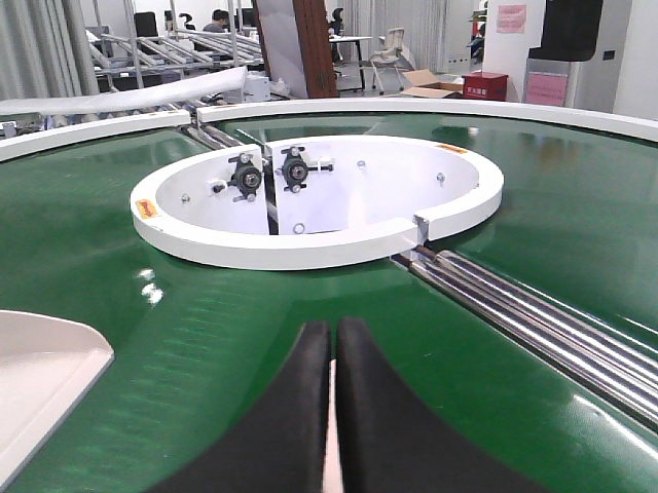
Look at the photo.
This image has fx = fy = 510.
What's the depth of the surface at 335,233 in this frame? No need to be exact.
about 26 inches

At what distance from the camera does the surface at 447,370 appear? No need to be exact.
about 18 inches

I want to know how far the surface at 314,104 is from the camera. No need to be exact.
about 65 inches

Between the surface at 105,285 and the surface at 102,367, which is further from where the shot was taken?
the surface at 105,285

Checking: how far is the surface at 88,218 from my camera right now? No need to be exact.
about 33 inches

Taking depth into account, what's the distance between the surface at 105,285 and the surface at 447,370? No need to be exact.
about 17 inches

Depth to the surface at 419,383, please. No need to be exact.
about 18 inches

